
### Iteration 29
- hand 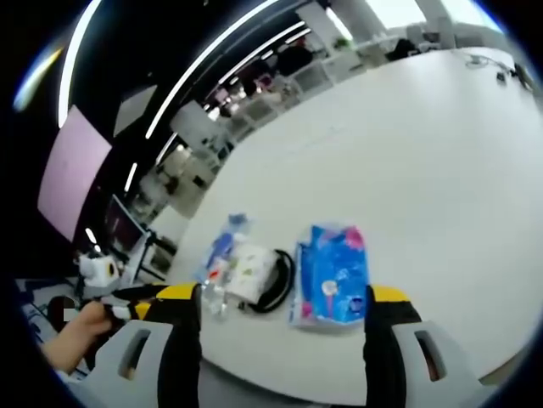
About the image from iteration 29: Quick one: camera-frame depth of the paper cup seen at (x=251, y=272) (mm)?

237mm


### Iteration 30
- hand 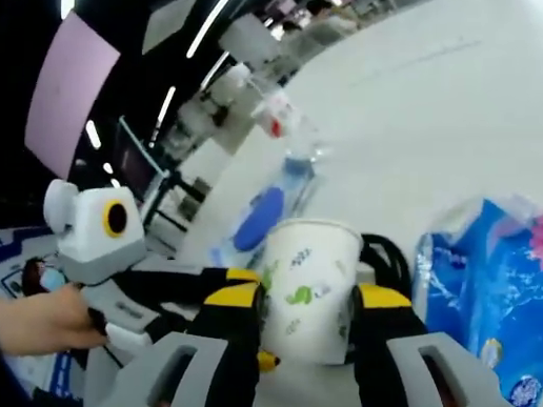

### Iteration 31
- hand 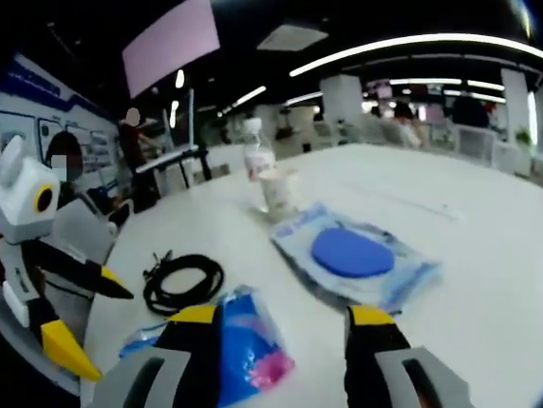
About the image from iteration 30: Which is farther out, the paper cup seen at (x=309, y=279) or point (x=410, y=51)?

point (x=410, y=51)

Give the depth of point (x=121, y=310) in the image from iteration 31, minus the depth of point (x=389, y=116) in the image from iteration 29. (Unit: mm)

-169mm


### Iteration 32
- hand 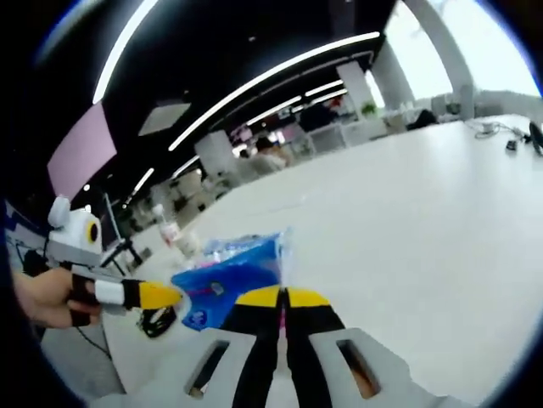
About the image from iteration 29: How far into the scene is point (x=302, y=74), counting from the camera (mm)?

1656mm

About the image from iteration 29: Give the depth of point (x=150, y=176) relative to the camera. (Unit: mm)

4283mm

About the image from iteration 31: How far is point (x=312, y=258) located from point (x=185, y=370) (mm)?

191mm

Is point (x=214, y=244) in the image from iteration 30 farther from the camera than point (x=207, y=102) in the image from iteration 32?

no

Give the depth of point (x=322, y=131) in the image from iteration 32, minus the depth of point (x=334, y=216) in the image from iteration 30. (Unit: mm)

1740mm

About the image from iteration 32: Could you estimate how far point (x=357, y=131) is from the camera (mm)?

2694mm

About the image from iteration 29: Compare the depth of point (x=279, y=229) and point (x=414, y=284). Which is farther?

point (x=279, y=229)

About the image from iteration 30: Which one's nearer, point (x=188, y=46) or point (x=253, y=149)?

point (x=253, y=149)

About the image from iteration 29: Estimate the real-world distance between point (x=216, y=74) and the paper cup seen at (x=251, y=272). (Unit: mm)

5537mm

